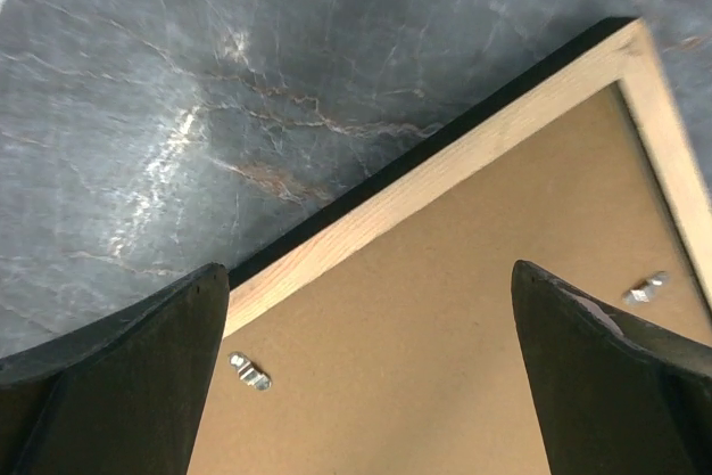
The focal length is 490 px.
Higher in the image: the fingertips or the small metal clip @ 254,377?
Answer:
the fingertips
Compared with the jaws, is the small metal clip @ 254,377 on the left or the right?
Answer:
left
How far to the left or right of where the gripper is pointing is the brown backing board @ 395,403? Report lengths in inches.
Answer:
right 0.5 inches
